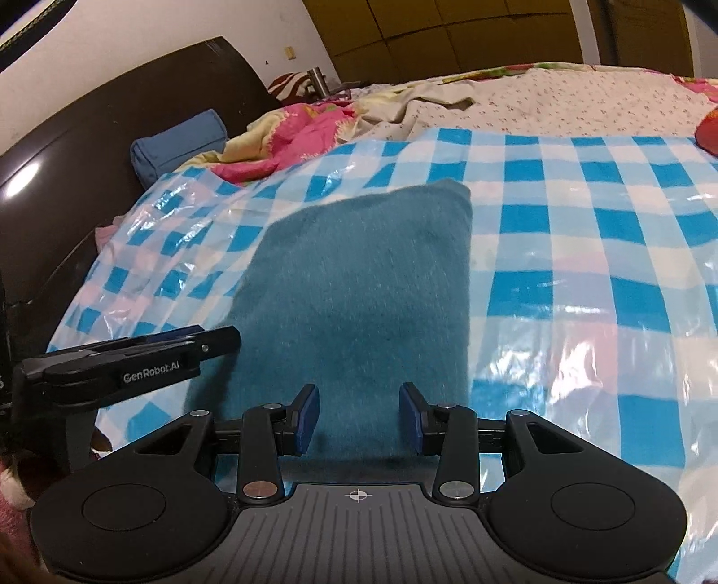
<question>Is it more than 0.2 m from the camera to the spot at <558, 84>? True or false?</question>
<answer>true</answer>
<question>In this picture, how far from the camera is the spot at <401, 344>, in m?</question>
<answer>0.191 m.</answer>
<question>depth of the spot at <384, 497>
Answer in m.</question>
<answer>Roughly 0.057 m.</answer>
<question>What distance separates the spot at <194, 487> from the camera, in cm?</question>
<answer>It's roughly 5.4 cm from the lens.</answer>
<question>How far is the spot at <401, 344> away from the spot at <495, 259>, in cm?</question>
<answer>Close to 15.9 cm.</answer>
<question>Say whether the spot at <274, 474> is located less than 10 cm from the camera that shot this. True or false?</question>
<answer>true</answer>
